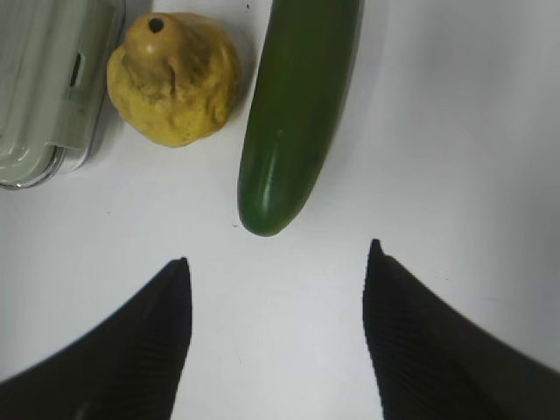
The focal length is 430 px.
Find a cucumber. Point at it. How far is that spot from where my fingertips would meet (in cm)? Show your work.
Where the fingertips would meet: pixel (277, 284), depth ≈ 12.1 cm
Cucumber: pixel (306, 61), depth ≈ 21.4 cm
Ahead = object depth − fingertip depth = 21.4 − 12.1 = 9.3 cm
Right of the fingertips ≈ 1.3 cm
Down from the fingertips ≈ -9.1 cm
Straight-line distance = √(ahead² + right² + down²) = √(9.3² + 1.3² + (-9.1)²) = 13.1 cm
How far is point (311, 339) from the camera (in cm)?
25.0
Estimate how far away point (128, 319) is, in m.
0.084
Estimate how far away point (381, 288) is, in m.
0.103
